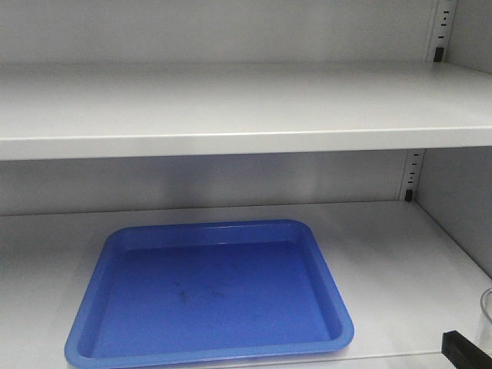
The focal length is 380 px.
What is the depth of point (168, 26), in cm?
61.9
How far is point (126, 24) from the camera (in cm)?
61.4
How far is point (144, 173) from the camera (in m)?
0.72
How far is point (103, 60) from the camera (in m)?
0.64
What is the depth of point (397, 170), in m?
0.77
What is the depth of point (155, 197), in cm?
74.9
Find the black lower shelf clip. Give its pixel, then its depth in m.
(409, 192), 0.783 m
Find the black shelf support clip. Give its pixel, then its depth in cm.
(440, 51), 66.1 cm
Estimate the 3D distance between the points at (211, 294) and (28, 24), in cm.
50.6
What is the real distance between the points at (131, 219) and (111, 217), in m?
0.04
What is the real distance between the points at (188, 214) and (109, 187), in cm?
16.2
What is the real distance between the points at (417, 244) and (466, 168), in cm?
14.7
